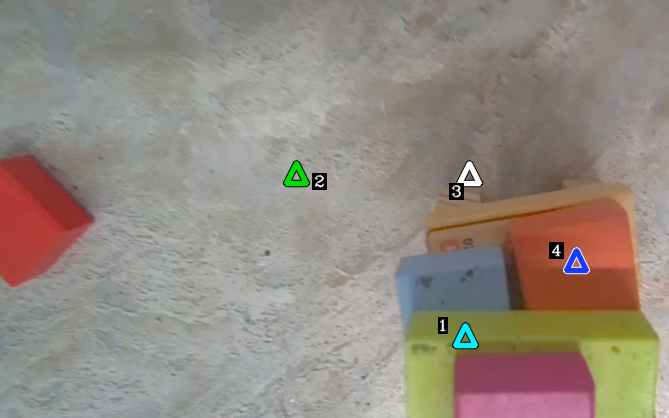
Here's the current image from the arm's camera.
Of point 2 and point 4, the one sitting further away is point 2.
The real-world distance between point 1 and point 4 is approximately 3.4 cm.
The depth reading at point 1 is 12.5 cm.
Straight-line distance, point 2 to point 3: 6.2 cm.
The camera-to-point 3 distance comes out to 18.5 cm.
